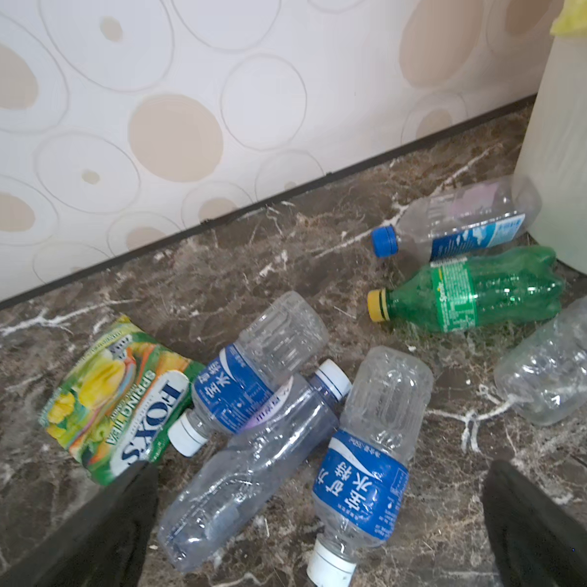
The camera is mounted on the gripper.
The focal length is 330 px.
If a sideways scanning beam hits the blue label seen at x=365, y=458 after the green bottle seen at x=473, y=289, is it travelling toward the right or left?
Answer: left
Reading the photo as a north-up map, which of the green bottle seen at x=473, y=289 or the blue label seen at x=365, y=458 would you reach first when walking in from its southern edge?
Answer: the blue label
Splitting the picture with one vertical line so the green bottle seen at x=473, y=289 and the blue label seen at x=365, y=458 land on different sides, which side gets the green bottle seen at x=473, y=289: right or left?
Answer: right
